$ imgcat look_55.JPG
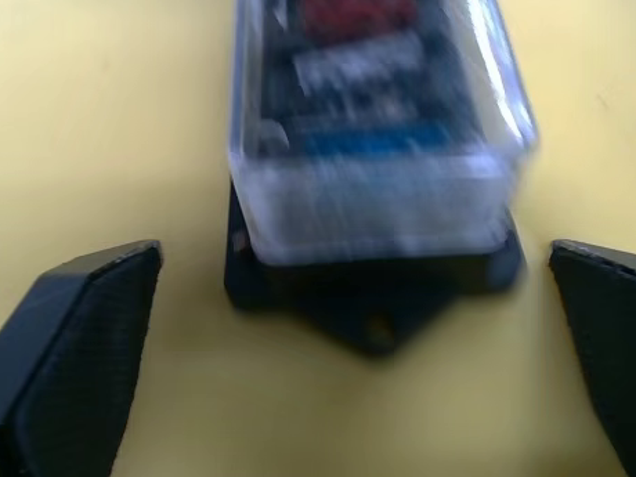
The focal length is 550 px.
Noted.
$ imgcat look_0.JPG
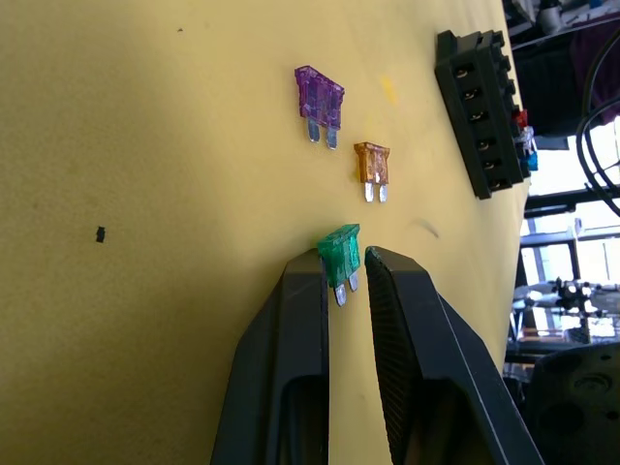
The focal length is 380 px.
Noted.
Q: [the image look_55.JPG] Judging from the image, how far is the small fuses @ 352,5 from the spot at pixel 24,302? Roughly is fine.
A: 66 millimetres
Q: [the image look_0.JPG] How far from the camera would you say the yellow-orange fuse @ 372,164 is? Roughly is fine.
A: 135 millimetres
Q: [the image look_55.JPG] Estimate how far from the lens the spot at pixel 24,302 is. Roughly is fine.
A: 68 millimetres
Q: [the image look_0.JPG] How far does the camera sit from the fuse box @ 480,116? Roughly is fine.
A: 230 millimetres
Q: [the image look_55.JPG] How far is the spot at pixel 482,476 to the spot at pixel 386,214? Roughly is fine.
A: 43 millimetres
